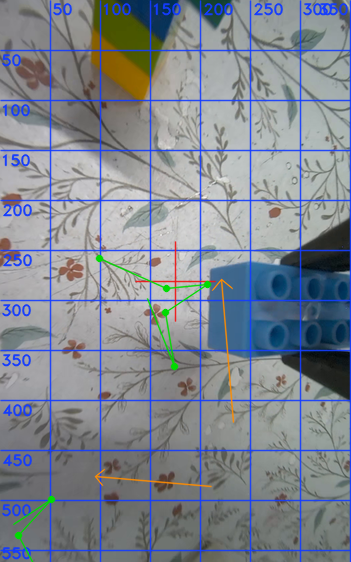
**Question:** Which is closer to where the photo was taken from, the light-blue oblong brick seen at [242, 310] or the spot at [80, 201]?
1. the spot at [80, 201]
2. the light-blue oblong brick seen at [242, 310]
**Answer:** 2

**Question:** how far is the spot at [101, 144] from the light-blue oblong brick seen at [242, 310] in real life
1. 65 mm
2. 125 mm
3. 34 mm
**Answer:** 2

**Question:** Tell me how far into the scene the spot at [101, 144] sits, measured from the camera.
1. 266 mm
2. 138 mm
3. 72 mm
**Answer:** 2

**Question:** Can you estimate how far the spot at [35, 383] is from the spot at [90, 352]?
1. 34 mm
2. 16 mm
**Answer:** 1

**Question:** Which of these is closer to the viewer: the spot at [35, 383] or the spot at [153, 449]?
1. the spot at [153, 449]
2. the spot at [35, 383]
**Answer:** 2

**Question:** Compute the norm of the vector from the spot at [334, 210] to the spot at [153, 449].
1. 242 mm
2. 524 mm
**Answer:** 1

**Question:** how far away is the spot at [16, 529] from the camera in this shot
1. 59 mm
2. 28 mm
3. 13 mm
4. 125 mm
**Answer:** 4

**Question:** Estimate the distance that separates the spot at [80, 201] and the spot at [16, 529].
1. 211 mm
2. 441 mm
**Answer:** 1

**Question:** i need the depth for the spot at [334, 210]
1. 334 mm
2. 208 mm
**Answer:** 2

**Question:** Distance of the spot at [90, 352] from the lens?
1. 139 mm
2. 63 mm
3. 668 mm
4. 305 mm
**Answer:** 1

